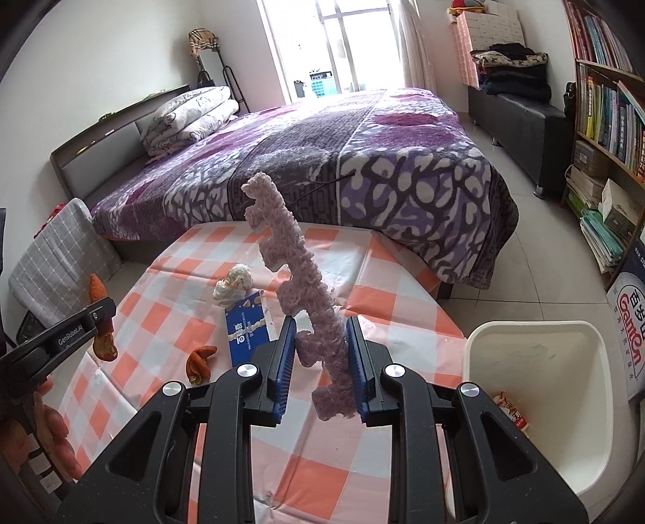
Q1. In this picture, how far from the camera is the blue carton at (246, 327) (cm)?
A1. About 27.7cm

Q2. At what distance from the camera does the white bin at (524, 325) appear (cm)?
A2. About 20.9cm

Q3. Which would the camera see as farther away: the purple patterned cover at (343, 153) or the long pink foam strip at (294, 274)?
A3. The purple patterned cover

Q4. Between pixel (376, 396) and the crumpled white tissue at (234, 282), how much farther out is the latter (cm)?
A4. About 23.8cm

